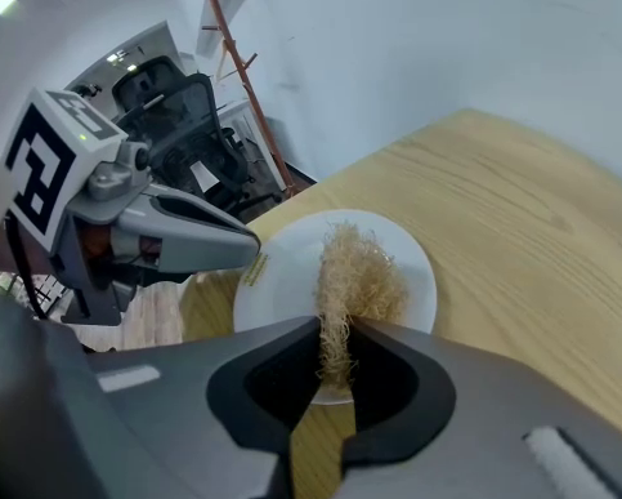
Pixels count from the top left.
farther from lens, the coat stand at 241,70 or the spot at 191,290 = The coat stand at 241,70.
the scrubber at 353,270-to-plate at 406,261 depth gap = 2.8 centimetres.
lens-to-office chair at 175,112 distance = 65.0 centimetres.
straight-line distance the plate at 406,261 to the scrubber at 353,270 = 5.6 centimetres.
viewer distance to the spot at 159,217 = 11.3 centimetres.
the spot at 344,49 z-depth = 39.8 centimetres.
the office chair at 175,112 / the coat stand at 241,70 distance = 34.2 centimetres.
